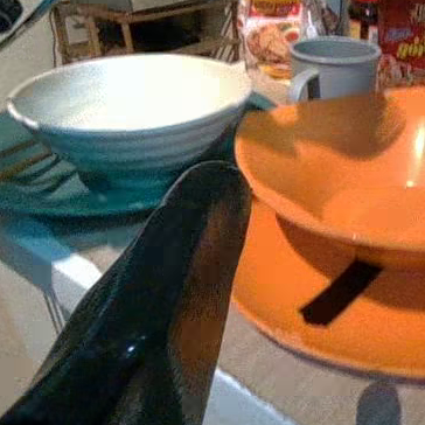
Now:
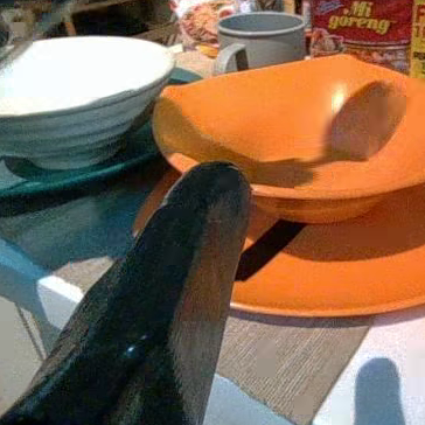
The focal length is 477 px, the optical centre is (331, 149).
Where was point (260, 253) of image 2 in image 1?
[339, 297]
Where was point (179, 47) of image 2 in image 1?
[242, 65]
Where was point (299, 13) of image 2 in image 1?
[365, 38]
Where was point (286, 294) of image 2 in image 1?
[368, 347]
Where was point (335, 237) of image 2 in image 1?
[415, 285]
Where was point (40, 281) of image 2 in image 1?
hidden
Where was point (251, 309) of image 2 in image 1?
[334, 362]
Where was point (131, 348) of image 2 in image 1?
on the gripper
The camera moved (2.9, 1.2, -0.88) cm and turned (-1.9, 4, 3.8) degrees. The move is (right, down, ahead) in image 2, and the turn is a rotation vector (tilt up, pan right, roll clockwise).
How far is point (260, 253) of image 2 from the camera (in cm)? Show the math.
Same point in image 1: (339, 297)
Lens distortion: small
Without the rotation = (339, 297) rotated by (1.9, -4, -3.8) degrees = (315, 280)
Shift in x = 315 - 260 = 55 px
Pixels from centre = 315 - 331 = -16 px
Depth = (focal length · move right - pixels from centre · move ahead) / shift = (477 · 2.9 - (-16) · (-0.88)) / 55 = (1383.3 - 14.08) / 55 = 1369.22 / 55 = 24.9 cm
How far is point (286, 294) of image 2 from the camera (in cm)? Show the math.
Same point in image 1: (368, 347)
Lens distortion: small
Without the rotation = (368, 347) rotated by (1.9, -4, -3.8) degrees = (347, 326)
Shift in x = 347 - 286 = 61 px
Pixels from centre = 347 - 331 = 16 px
Depth = (focal length · move right - pixels from centre · move ahead) / shift = (477 · 2.9 - 16 · (-0.88)) / 61 = (1383.3 - (-14.08)) / 61 = 1397.38 / 61 = 22.9 cm
